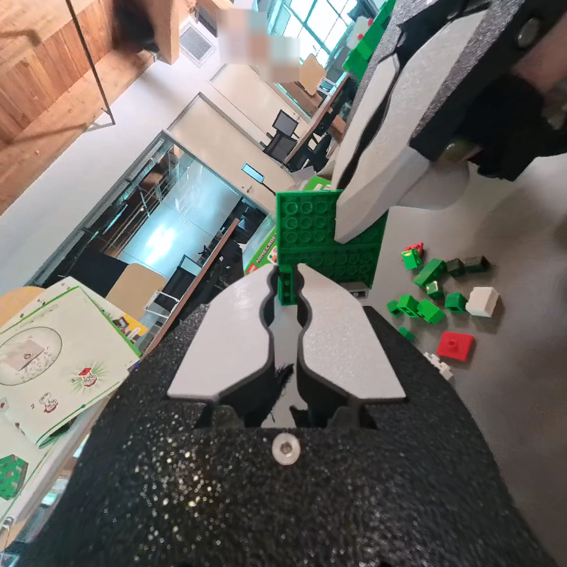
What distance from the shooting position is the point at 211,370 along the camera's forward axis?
7.0cm

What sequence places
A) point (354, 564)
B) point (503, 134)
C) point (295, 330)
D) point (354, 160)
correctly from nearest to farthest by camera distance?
1. point (354, 564)
2. point (503, 134)
3. point (354, 160)
4. point (295, 330)

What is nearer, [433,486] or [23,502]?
[433,486]

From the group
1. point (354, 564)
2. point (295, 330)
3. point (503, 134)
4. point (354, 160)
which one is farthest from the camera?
point (295, 330)

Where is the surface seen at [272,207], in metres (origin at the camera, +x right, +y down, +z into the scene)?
(-0.202, -1.388, 4.341)

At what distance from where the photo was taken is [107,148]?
336.0 centimetres

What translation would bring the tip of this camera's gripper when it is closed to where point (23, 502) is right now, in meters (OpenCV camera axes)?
(-0.358, 0.311, 0.183)

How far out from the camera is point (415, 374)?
0.07 metres

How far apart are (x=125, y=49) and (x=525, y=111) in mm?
5243

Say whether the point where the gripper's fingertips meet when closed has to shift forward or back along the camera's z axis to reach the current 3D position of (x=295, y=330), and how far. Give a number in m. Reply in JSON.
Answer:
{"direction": "forward", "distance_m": 0.180}

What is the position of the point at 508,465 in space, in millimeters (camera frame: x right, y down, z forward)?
(96, 78, 102)

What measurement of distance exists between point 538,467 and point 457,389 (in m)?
0.04

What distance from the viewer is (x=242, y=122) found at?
418.1 cm

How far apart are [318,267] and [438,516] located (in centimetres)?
11.5

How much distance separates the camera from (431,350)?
0.514 ft

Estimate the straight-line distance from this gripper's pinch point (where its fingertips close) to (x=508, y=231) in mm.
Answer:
153

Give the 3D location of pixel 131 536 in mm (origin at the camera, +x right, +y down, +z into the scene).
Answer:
(-25, 41, 39)

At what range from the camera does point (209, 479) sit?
45mm

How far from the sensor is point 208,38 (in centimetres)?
397.8

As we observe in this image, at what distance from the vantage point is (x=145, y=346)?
11.231ft

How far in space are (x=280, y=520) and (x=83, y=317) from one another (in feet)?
1.55

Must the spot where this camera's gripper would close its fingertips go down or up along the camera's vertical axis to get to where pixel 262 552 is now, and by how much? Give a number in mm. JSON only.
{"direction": "down", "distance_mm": 52}

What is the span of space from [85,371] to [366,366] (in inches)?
16.87

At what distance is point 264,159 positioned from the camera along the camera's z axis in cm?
433.7

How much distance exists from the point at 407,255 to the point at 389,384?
0.548ft

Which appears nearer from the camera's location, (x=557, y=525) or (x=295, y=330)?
(x=557, y=525)

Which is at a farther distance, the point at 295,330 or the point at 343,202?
the point at 295,330
